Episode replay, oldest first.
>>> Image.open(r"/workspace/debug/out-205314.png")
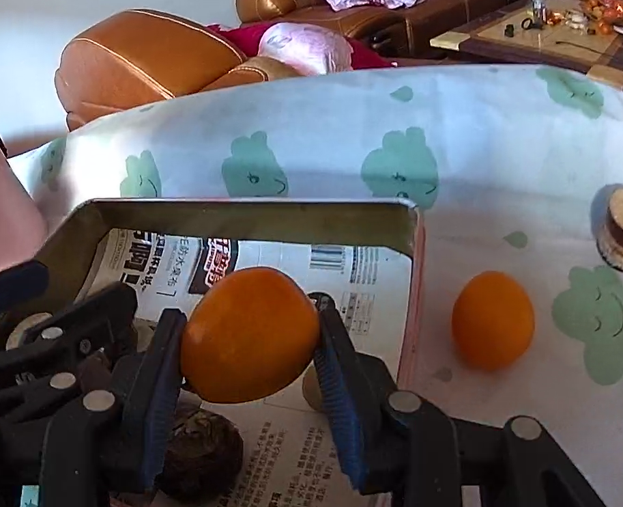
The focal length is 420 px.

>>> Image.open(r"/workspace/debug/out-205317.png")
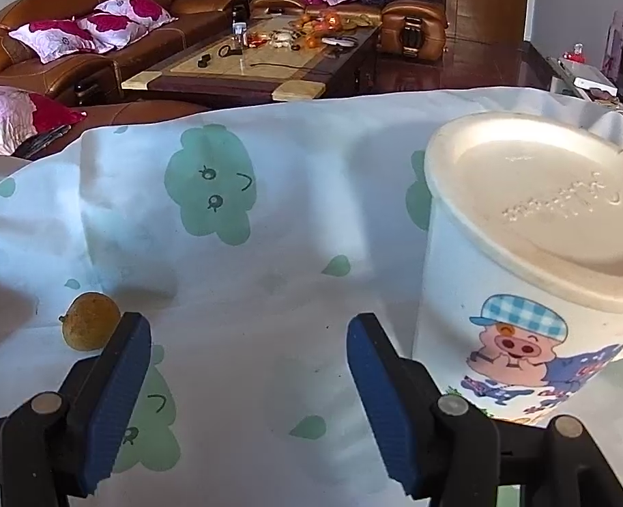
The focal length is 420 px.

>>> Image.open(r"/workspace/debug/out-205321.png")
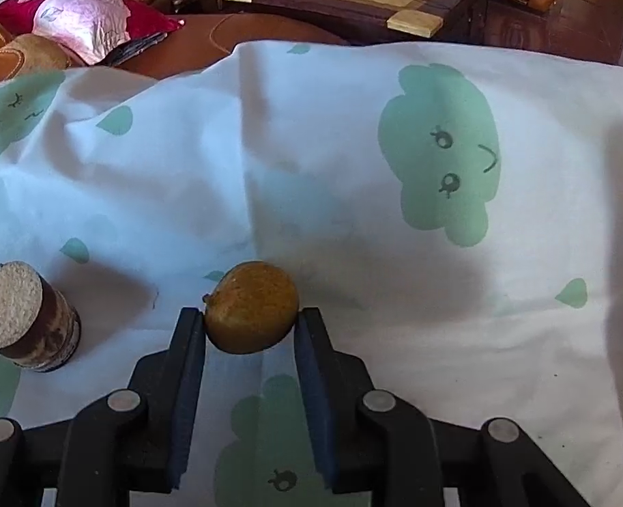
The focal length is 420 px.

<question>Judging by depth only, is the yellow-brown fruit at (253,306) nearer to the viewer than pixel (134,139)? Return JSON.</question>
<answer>{"value": true}</answer>
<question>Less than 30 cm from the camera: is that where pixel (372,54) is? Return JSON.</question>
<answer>{"value": true}</answer>
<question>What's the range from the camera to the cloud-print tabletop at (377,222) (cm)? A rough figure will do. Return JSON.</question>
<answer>{"value_cm": 14}</answer>
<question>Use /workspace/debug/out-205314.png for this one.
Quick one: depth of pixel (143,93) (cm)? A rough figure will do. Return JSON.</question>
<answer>{"value_cm": 103}</answer>
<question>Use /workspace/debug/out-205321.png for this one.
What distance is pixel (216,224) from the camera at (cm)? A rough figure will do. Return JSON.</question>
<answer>{"value_cm": 13}</answer>
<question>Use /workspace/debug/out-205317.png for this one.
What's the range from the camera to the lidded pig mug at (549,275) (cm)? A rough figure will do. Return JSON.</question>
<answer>{"value_cm": 8}</answer>
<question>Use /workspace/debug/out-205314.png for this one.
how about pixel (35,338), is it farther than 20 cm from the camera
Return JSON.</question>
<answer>{"value": false}</answer>
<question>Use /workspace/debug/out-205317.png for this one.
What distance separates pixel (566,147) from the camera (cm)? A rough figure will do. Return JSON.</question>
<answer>{"value_cm": 14}</answer>
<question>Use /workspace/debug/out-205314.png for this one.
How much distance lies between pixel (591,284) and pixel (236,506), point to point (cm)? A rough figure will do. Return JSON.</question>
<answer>{"value_cm": 19}</answer>
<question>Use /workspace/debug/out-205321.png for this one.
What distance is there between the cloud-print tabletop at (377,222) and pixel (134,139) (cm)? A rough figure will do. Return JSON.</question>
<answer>{"value_cm": 9}</answer>
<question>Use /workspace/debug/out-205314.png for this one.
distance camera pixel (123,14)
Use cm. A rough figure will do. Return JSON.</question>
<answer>{"value_cm": 110}</answer>
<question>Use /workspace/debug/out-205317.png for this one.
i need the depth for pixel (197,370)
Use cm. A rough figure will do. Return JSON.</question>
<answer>{"value_cm": 17}</answer>
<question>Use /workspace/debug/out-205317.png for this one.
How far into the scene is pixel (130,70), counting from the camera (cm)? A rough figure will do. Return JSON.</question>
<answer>{"value_cm": 196}</answer>
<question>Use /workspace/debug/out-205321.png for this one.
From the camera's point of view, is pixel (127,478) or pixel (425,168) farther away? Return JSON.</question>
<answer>{"value": "pixel (425,168)"}</answer>
